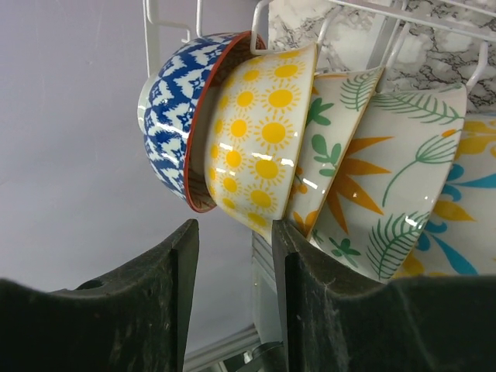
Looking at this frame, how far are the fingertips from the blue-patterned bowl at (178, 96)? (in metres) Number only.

0.068

